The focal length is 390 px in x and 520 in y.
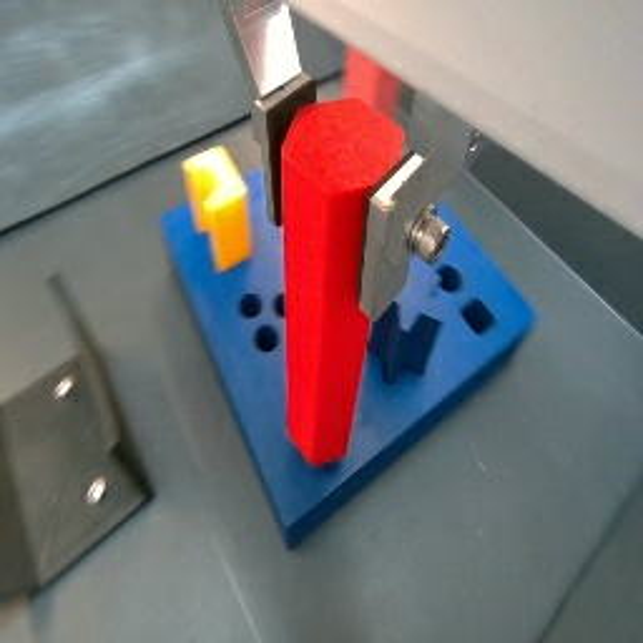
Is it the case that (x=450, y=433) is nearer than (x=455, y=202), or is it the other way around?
(x=450, y=433)

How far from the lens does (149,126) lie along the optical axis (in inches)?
17.26

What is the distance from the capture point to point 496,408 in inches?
12.88

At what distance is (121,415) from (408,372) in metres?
0.221

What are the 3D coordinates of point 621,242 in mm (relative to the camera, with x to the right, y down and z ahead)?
(285, -55, 360)

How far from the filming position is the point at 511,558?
275 mm

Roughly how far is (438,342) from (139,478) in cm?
22.3

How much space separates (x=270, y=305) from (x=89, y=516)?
169mm

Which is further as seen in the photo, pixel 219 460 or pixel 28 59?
pixel 28 59

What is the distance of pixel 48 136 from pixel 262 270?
26.8 cm

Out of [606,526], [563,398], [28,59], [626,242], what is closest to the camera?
[606,526]

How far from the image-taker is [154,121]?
1.445 feet

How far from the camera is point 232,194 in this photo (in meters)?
0.282

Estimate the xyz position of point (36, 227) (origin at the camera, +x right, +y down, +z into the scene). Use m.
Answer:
(-0.285, -0.072, 0.398)

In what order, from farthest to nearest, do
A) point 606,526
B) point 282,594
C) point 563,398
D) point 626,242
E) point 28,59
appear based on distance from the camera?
point 28,59 → point 626,242 → point 563,398 → point 606,526 → point 282,594

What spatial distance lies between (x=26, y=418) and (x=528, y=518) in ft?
1.265

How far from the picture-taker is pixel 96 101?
0.415 meters

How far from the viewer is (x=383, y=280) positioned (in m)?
0.134

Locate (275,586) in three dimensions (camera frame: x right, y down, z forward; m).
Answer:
(-0.026, 0.134, 0.262)

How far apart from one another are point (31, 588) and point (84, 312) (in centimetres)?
17.4

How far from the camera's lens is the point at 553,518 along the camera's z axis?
289 mm

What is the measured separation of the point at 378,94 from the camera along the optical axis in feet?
1.006

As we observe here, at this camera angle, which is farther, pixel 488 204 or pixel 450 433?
pixel 488 204
